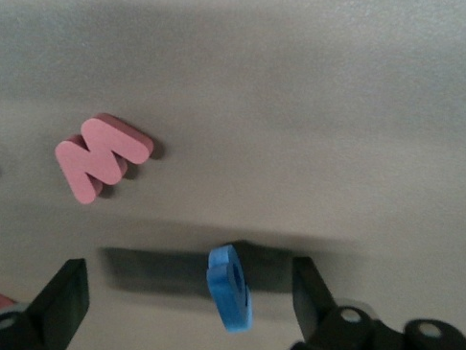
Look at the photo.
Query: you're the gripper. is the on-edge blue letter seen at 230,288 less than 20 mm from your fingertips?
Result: No
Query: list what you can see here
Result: pink letter, blue letter-like piece, black gripper fingers, pale surface, bit of something reddish at left edge
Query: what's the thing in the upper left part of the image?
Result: a pink foam-like letter, M or W
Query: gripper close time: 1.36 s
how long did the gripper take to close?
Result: The gripper took 1.36 s to close.
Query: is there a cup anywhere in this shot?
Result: no, no cup
